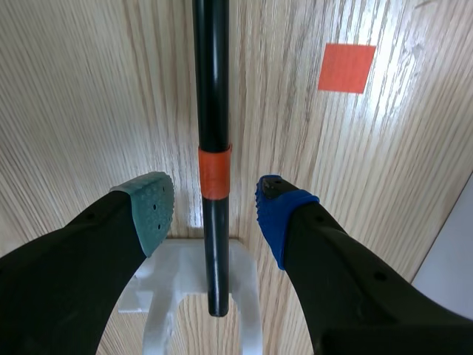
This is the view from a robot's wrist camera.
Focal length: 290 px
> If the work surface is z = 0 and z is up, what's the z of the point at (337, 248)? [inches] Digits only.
3.1
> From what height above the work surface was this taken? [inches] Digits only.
4.7
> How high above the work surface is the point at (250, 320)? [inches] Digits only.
1.8
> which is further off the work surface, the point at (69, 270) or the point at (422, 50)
point at (69, 270)
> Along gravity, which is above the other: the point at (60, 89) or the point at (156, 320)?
point at (156, 320)
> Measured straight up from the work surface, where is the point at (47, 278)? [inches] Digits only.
3.5
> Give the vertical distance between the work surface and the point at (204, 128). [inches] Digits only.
1.0
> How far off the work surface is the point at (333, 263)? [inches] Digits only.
3.2
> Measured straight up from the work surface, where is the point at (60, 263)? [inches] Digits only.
3.3
